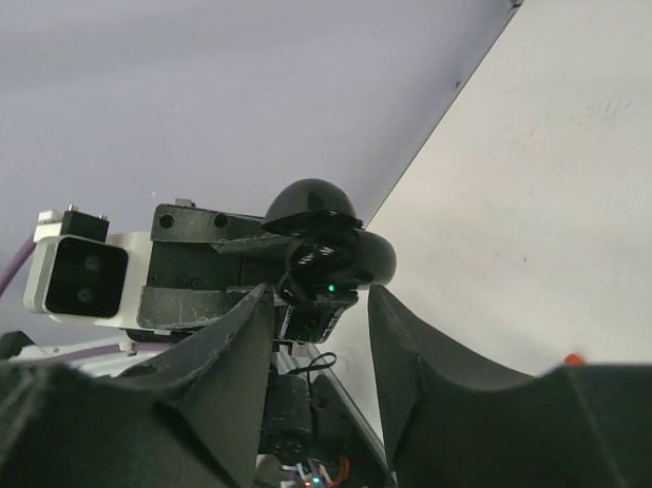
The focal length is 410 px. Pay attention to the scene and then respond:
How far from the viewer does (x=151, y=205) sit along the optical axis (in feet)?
2.082

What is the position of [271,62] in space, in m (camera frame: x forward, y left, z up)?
(0.632, 0.084, 0.280)

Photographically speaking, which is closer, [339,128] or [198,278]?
[198,278]

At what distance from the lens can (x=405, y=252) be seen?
2.001 feet

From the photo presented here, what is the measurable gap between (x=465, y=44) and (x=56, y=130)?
693 mm

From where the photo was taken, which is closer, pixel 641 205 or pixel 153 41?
pixel 641 205

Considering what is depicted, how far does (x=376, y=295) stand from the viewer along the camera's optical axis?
13.3cm

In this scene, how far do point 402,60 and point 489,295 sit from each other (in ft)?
1.508

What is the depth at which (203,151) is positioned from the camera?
0.638 metres

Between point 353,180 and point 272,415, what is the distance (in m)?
0.459

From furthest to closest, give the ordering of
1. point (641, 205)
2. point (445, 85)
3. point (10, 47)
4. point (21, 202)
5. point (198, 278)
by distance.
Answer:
1. point (445, 85)
2. point (21, 202)
3. point (10, 47)
4. point (641, 205)
5. point (198, 278)

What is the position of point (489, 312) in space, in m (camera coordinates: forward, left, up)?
(0.462, -0.184, -0.077)

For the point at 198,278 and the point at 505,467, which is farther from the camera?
the point at 198,278

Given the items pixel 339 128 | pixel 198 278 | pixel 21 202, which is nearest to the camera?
pixel 198 278

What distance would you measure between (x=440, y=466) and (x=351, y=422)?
0.498 m

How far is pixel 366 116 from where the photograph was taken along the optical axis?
0.731 metres

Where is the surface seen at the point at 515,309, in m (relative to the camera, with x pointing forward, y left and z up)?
(0.440, -0.204, -0.070)

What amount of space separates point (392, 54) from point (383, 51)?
20mm

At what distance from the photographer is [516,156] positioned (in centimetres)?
53.8

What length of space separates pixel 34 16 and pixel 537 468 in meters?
0.663

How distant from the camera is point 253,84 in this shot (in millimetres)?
634

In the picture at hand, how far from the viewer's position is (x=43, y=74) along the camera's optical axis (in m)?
0.520

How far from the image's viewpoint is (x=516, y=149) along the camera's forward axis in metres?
0.544
